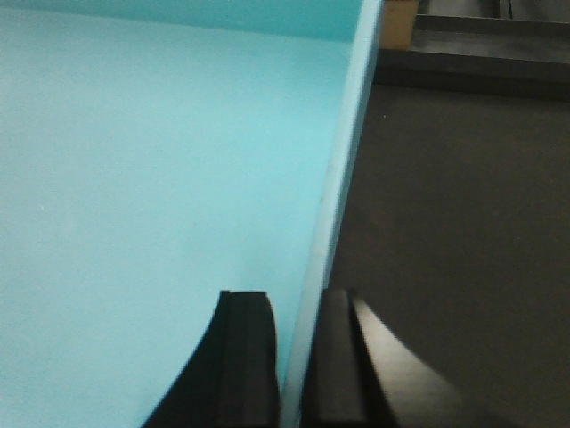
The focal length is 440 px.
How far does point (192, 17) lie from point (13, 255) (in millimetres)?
146

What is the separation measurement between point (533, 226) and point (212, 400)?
0.673 metres

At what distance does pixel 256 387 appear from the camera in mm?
80

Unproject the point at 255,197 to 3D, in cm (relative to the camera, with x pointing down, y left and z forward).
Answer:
(0.0, 1.3, 19.5)

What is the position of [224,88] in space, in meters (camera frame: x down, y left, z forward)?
(-0.055, 0.029, 0.220)

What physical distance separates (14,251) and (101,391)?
0.084 meters

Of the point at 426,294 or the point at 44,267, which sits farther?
the point at 426,294

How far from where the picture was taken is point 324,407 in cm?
8.0

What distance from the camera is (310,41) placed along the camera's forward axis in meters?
0.222

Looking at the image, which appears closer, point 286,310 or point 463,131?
point 286,310

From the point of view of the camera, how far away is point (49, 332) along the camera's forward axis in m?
0.193

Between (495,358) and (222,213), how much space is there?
454 millimetres

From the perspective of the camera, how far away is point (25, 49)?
0.238m

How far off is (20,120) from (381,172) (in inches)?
23.27

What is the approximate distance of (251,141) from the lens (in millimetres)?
208

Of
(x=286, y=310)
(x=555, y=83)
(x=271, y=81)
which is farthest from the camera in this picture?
(x=555, y=83)

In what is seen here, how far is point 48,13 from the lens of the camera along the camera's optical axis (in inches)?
9.71

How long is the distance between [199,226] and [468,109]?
2.402ft

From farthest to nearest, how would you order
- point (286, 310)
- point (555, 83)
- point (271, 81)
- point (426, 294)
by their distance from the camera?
point (555, 83)
point (426, 294)
point (271, 81)
point (286, 310)

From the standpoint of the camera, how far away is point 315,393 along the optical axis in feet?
0.274

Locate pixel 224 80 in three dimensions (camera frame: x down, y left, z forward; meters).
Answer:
(-0.059, 0.029, 0.221)

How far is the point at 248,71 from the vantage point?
221 mm

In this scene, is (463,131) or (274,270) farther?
(463,131)
